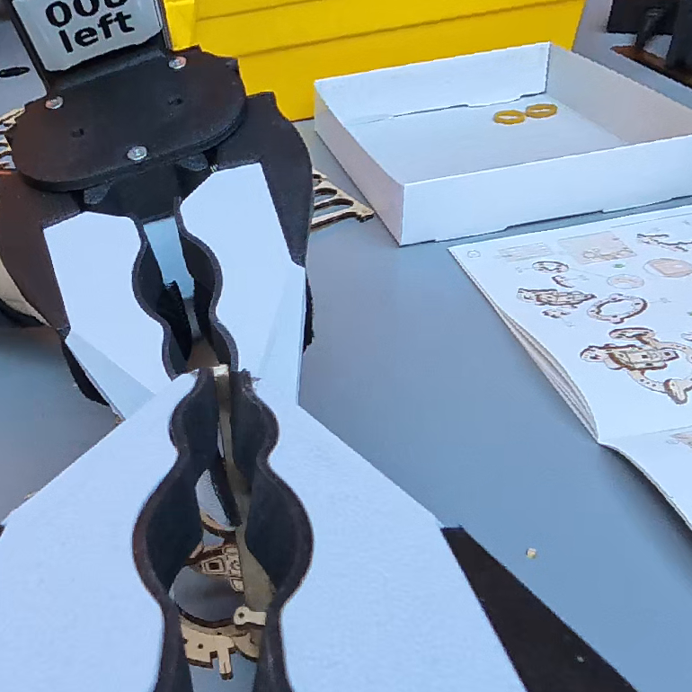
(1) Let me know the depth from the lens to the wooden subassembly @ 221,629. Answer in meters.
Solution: roughly 0.202 meters
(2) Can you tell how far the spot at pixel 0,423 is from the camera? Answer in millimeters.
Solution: roughly 282 millimeters
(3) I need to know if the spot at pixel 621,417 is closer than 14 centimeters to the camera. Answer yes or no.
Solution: no
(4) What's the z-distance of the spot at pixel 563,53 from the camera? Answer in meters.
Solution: roughly 0.547 meters
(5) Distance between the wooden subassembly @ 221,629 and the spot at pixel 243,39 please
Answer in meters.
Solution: roughly 0.421 meters
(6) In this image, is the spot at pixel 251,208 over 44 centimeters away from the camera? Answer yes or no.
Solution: no
